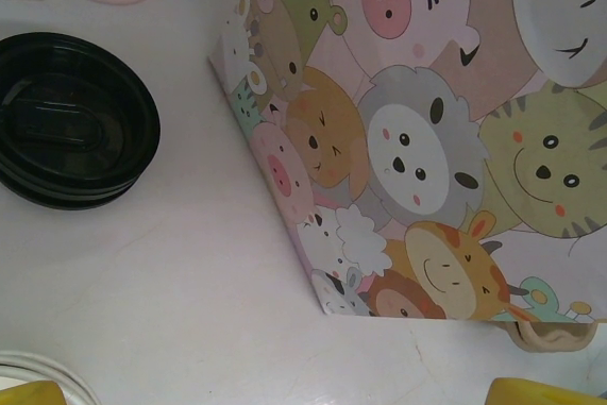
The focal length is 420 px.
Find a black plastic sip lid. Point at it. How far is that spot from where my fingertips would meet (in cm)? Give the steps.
Where the fingertips would meet: pixel (274, 401), depth ≈ 9.4 cm
Black plastic sip lid: pixel (67, 123), depth ≈ 22.7 cm
Ahead = object depth - fingertip depth = 22.7 - 9.4 = 13.3 cm
Right of the fingertips ≈ -11.1 cm
Down from the fingertips ≈ -10.2 cm
Distance = √(ahead² + right² + down²) = √(13.3² + (-11.1)² + (-10.2)²) = 20.1 cm
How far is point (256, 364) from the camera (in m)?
0.287
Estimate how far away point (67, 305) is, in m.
0.243
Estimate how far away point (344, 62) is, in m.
0.185
